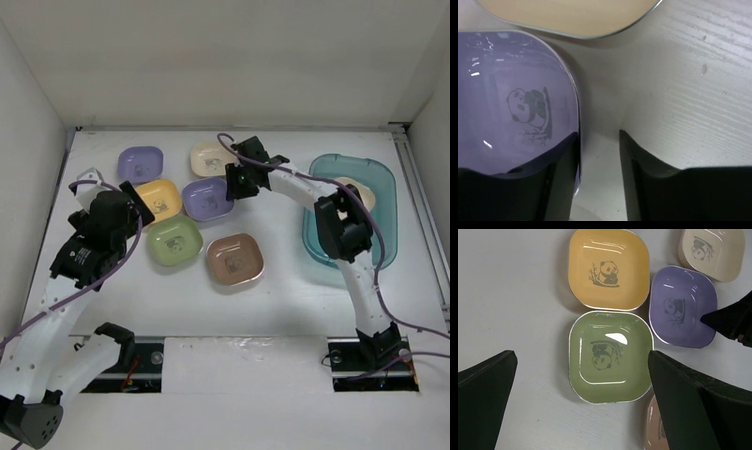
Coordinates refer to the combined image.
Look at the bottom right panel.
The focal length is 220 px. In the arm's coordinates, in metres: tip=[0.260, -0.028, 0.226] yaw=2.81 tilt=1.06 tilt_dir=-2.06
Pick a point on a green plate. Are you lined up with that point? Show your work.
Green plate: pixel (610, 357)
Spot straight below the gripper: (549, 361)
Offset right in the picture ≈ 0.102 m
Offset up in the picture ≈ 0.008 m
Picture right, in the arm's axes = (cos(yaw), sin(yaw)) = (cos(2.81), sin(2.81)) = (-0.946, 0.326)
Picture up, in the arm's axes = (-sin(yaw), cos(yaw)) = (-0.326, -0.946)
Move = offset right · picture right + offset up · picture up = 0.102 · (-0.946, 0.326) + 0.008 · (-0.326, -0.946) = (-0.099, 0.026) m
Goal = tip + move = (0.260, -0.028) + (-0.099, 0.026) = (0.161, -0.002) m
Length of the move = √((-0.099)² + 0.026²) = 0.102 m
Lined up (within 0.02 m)? 0.102 ≥ 0.02, so no
